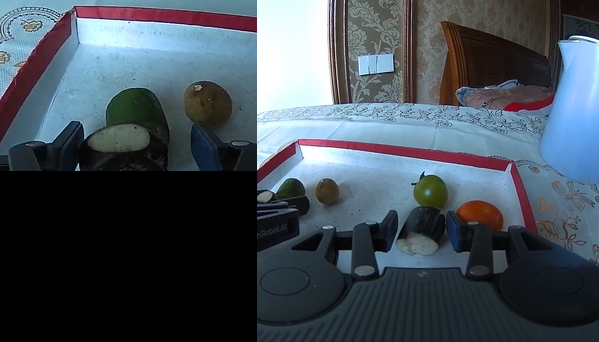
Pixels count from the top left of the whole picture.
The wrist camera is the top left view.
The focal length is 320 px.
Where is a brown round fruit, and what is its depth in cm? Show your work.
Pixel: (207, 102)
Edges: (184, 92), (230, 117)
Apparent size = √((230 - 184)² + (117 - 92)²) = 52 px
Physical size ≈ 3.2 cm
Depth = focal length × physical size / apparent size = 320 × 3.2 / 52 = 19.7 cm
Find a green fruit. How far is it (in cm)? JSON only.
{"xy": [136, 111], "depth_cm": 15.8}
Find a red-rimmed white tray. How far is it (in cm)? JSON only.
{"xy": [226, 20], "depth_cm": 24.1}
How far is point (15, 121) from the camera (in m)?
0.168
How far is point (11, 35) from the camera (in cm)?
27.9
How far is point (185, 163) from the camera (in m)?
0.171
